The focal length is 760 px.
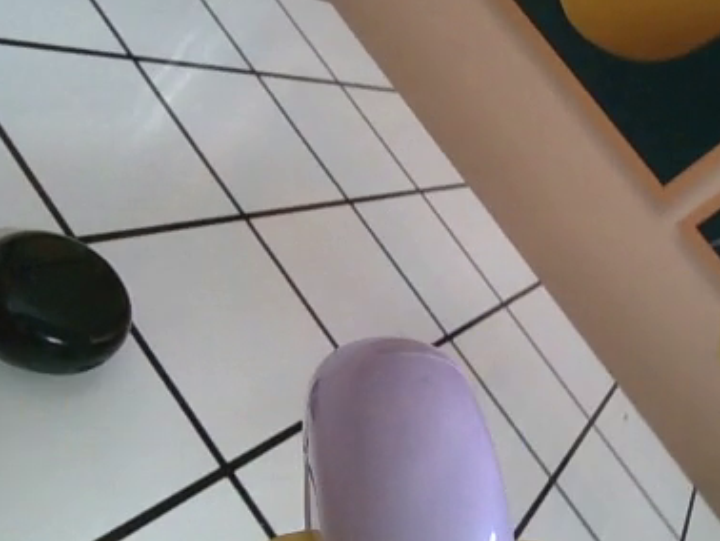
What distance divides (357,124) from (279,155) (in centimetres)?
12.0

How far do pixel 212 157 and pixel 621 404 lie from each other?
1.192ft

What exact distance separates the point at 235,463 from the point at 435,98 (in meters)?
0.502

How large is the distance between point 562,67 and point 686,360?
0.895ft

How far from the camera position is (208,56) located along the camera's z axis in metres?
0.443

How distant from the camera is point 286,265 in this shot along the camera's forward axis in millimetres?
366

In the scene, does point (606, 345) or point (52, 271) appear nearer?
point (52, 271)

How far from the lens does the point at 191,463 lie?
0.255 meters

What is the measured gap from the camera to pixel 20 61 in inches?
12.80

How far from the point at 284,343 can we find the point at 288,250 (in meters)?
0.063

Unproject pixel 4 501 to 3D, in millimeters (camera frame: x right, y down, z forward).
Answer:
(-95, 62, 205)

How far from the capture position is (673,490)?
0.526 m

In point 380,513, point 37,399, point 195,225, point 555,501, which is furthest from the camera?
point 555,501

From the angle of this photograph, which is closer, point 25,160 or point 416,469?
point 416,469

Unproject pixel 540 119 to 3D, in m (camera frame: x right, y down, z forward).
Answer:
(0.158, -0.132, 0.658)

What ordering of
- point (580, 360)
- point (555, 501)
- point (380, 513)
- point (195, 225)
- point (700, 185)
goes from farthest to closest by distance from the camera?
point (700, 185) → point (580, 360) → point (555, 501) → point (195, 225) → point (380, 513)

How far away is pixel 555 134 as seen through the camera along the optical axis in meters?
0.653

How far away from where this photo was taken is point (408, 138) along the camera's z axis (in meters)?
0.589

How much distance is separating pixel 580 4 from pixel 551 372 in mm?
323

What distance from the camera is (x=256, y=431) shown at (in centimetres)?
28.4

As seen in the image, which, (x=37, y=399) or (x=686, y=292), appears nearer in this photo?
(x=37, y=399)

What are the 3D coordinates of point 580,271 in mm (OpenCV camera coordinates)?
(195, 1, 656)

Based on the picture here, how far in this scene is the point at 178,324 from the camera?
0.292 m
